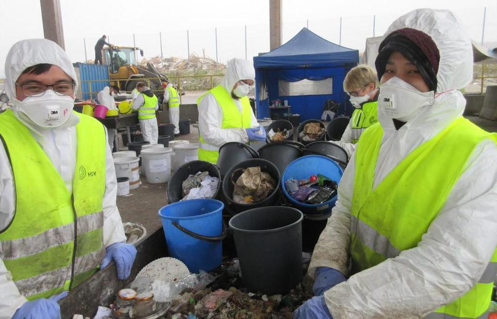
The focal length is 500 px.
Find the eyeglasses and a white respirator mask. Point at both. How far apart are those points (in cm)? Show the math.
Eyeglasses: pixel (43, 88), depth ≈ 140.0 cm
White respirator mask: pixel (46, 109), depth ≈ 136.2 cm
Offset in the image plane ≈ 6.7 cm
Depth offset = 140.0 - 136.2 = 3.8 cm
Distance = √(offset in the image plane² + depth offset²) = √(6.7² + 3.8²) = 7.7 cm
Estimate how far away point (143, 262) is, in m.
1.58
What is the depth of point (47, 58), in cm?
137.9
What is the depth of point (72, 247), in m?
1.41
